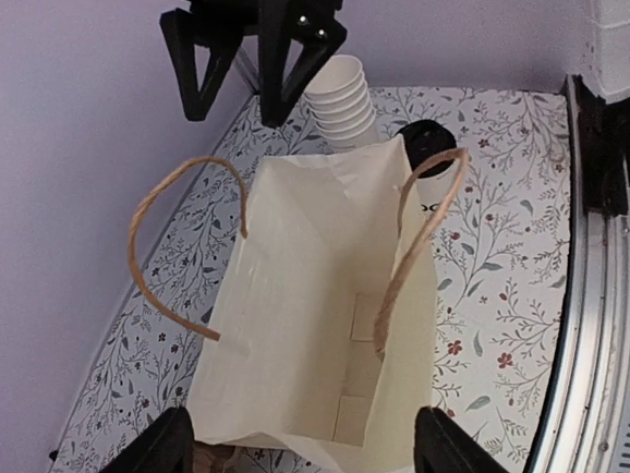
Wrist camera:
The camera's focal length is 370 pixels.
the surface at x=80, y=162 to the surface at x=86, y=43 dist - 224 mm.
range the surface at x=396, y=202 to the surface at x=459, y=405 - 250 mm.
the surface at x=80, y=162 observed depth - 565 mm.
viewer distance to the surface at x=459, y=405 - 367 mm.
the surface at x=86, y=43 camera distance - 522 mm.
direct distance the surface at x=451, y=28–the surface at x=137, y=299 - 780 mm.
